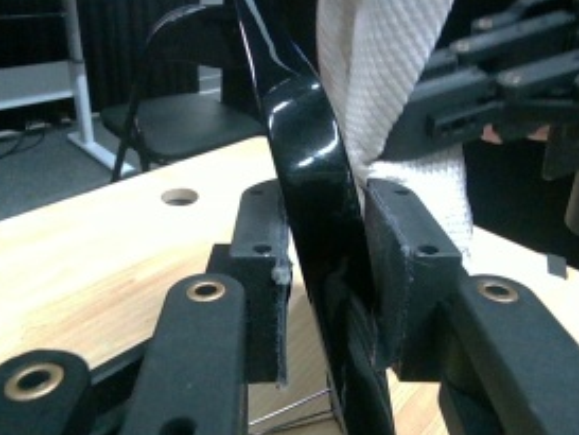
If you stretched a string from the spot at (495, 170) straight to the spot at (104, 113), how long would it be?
103.4 centimetres
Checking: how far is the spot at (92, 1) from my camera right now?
199.1 centimetres
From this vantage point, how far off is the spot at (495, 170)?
105.0 centimetres
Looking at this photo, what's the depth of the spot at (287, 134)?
8.8 centimetres
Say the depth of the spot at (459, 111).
15.0 centimetres
